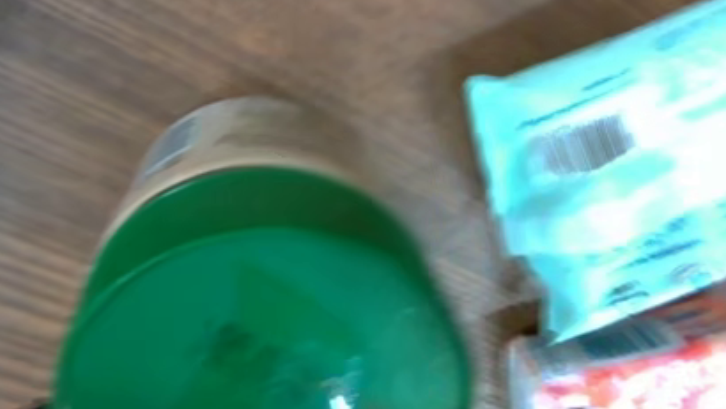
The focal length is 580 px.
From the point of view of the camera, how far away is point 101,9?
13.4cm

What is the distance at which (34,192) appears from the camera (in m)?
0.146

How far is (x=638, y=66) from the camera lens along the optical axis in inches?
5.60

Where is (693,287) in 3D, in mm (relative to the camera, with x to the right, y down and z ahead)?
(86, 22, 158)

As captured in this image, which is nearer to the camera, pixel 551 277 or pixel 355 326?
pixel 355 326

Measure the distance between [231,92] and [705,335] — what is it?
158 mm

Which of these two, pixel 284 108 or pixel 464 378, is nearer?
pixel 464 378

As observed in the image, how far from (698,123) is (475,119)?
0.175 ft

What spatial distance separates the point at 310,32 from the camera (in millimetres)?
146

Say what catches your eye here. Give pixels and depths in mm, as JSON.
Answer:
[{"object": "pale blue-green wipes packet", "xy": [687, 101], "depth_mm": 146}, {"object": "small orange-red box", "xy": [652, 393], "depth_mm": 183}, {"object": "green lid", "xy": [262, 358], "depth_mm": 74}]

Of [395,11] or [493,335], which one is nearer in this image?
[395,11]

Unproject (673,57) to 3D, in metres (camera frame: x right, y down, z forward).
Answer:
(0.073, -0.034, 0.143)

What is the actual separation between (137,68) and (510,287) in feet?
0.425

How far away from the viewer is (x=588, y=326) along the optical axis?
0.165m

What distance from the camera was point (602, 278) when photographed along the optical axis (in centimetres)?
15.8

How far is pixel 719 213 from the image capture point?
15.4 cm

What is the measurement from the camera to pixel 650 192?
0.151 metres

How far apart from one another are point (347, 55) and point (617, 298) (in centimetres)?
9.7
